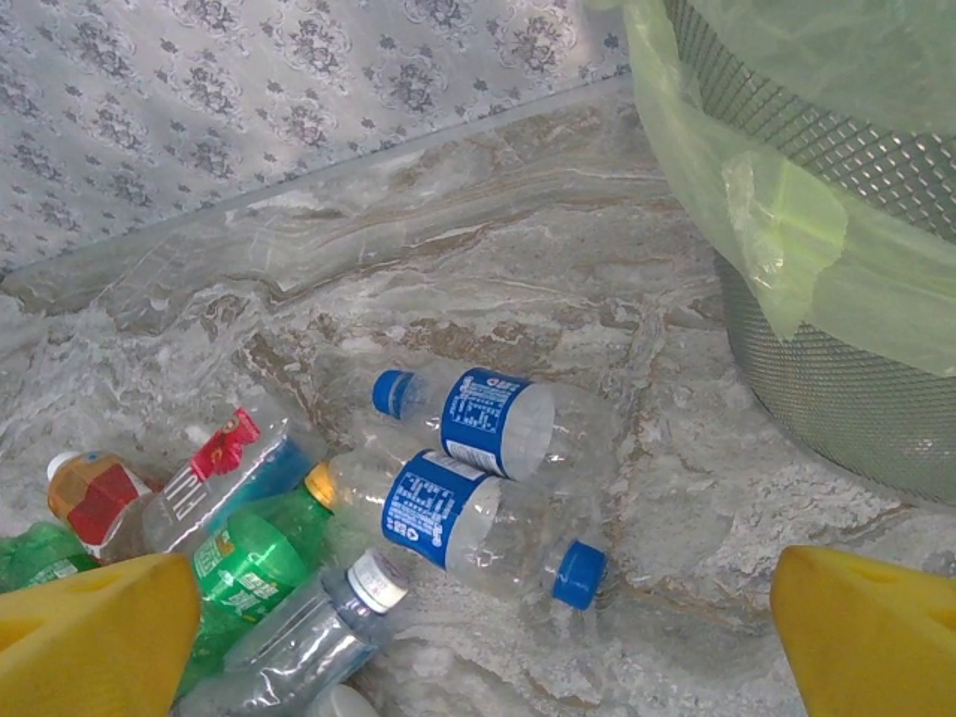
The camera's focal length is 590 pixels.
Question: Horizontally, is the blue cap at pixel (578, 578) to the left or right of the gripper in the frame?
Answer: right

Question: Find the blue cap at pixel (578, 578) in the image. Is the green bottle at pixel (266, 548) to the right or left of it?
Answer: left

Question: If the gripper travels 20 inches the way it's pointing, do its fingertips pass the point level with the green bottle? Reply YES or NO.
Answer: YES

